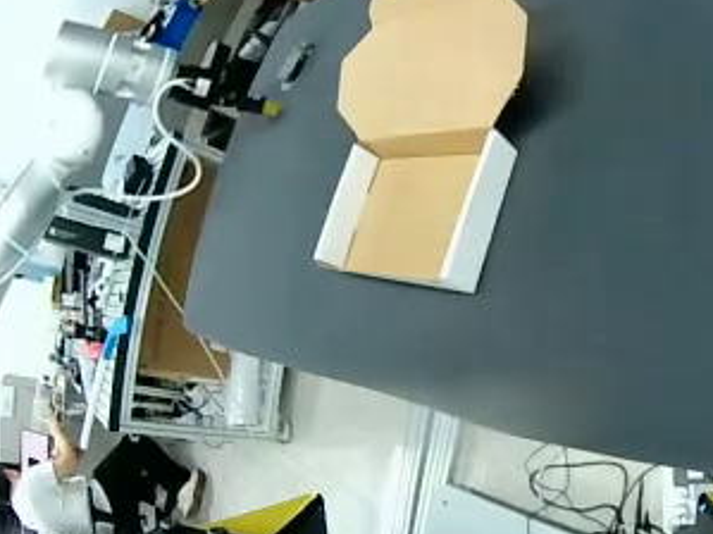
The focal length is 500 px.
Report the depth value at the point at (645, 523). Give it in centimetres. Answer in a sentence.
The distance from the camera to the point at (645, 523) is 82.0cm.
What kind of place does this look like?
A robotics lab or workshop
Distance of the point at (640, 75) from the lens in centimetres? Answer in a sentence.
From the viewpoint of this photo, the point at (640, 75) is 36.0cm away.
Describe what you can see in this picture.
An open, empty cardboard box with white outer sides and a brown inside sits on a dark grey table. A white robot arm reaches in from the left, with a cluttered workbench behind it. A person is partly visible in the lower left corner, and loose black cables lie at the lower right.
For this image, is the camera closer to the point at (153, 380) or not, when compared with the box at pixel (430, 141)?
No.
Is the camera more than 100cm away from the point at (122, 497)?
Yes.
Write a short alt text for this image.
An open cardboard box on a dark table in a cluttered workspace with a white robot arm nearby.
